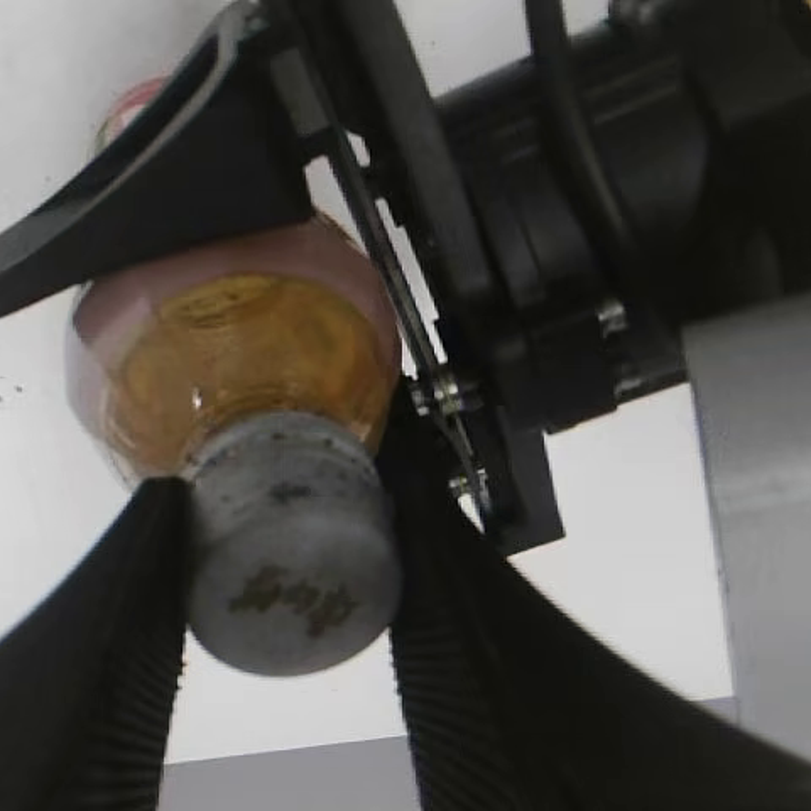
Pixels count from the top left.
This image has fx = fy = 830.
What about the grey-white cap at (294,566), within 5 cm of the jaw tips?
yes
